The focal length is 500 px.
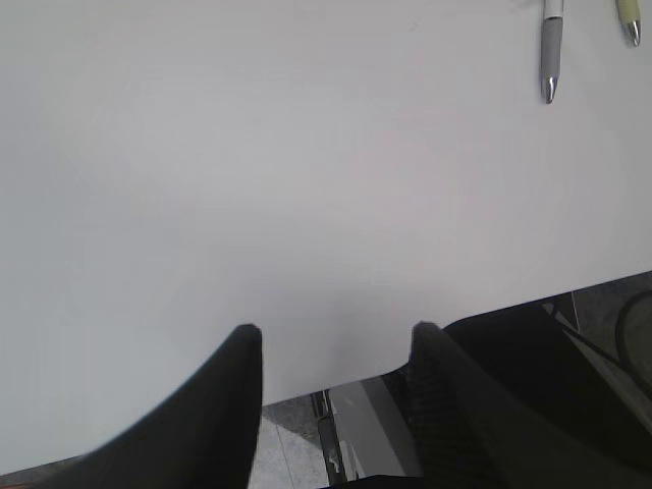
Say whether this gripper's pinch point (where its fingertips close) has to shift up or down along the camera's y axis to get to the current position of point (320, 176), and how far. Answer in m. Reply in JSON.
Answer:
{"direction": "up", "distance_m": 0.066}

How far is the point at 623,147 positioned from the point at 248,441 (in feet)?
1.160

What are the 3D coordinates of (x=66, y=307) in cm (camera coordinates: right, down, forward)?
(-16.9, 5.1, 32.9)

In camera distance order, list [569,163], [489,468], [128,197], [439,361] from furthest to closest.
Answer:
1. [569,163]
2. [128,197]
3. [439,361]
4. [489,468]

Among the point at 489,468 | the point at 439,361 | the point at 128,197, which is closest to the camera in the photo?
the point at 489,468

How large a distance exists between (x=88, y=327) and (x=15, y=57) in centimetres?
17.7

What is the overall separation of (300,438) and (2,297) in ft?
3.320

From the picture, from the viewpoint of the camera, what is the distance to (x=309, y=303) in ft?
1.126

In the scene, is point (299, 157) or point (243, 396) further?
point (299, 157)

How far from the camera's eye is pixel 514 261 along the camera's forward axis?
13.97 inches

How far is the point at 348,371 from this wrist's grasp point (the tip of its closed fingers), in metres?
0.239

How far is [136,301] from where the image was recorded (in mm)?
332

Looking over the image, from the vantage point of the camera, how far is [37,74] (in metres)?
0.318

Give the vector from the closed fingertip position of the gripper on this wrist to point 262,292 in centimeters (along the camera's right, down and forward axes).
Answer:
(-4.6, 1.2, 21.9)

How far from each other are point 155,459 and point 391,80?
307 mm

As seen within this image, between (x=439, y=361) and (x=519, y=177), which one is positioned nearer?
(x=439, y=361)

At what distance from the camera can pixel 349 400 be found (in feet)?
3.149

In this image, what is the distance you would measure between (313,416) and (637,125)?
40.65 inches

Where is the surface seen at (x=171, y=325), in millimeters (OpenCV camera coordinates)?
(-103, 65, 336)

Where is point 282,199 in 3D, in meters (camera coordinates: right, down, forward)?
(-0.029, -0.019, 0.336)

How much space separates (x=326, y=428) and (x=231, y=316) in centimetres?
90.0

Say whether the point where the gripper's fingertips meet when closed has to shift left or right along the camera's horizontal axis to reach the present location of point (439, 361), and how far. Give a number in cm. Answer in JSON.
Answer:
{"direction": "right", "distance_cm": 2.0}

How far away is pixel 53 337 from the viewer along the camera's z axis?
32.9 cm

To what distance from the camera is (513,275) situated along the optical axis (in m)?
0.356

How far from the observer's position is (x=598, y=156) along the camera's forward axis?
1.165ft

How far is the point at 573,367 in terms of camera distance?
0.710m
